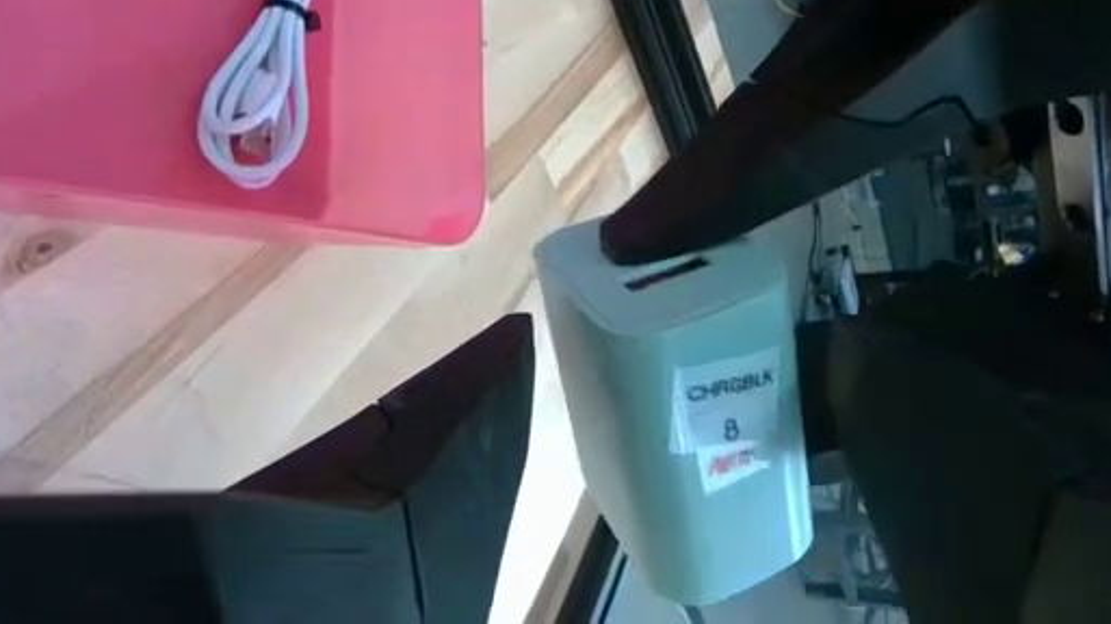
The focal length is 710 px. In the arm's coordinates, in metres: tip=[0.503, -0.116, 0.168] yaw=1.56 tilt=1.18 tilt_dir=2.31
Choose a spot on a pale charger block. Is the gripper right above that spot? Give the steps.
Pale charger block: pixel (702, 412)
Spot straight below the gripper: (102, 399)
Gap right in the picture ~ -0.017 m (as if seen from straight overhead; perspective puts the point's pixel right of the landing spot)
Gap up in the picture ~ -0.010 m
Picture right, in the arm's axes = (cos(yaw), sin(yaw)) = (cos(1.56), sin(1.56)) = (0.011, 1.000)
Picture up, in the arm's axes = (-sin(yaw), cos(yaw)) = (-1.000, 0.011)
Move = gap right * picture right + gap up * picture up = -0.017 * (0.011, 1.000) + (-0.010) * (-1.000, 0.011) = (0.010, -0.017) m
Goal = tip + move = (0.503, -0.116) + (0.010, -0.017) = (0.513, -0.133) m
Distance to move = sqrt(0.010**2 + (-0.017)**2) = 0.01972 m
Lined up (within 0.02 m)? 0.01972 < 0.02, so yes
